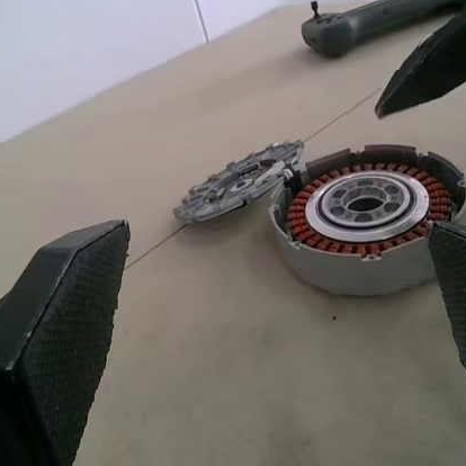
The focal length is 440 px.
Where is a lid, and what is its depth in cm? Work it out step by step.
Position in the image: (250, 178)
Endpoints: (177, 217), (303, 147)
Size in pixels = √((303 - 177)² + (217 - 147)²) = 144 px
Real size ≈ 8.6 cm
Depth = focal length · real size / size in pixels = 440 · 8.6 / 144 = 26.3 cm
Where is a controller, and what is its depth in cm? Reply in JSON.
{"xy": [330, 33], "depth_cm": 45.2}
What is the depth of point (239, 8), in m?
0.717
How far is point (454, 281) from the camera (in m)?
0.089
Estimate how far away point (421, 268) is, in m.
0.184
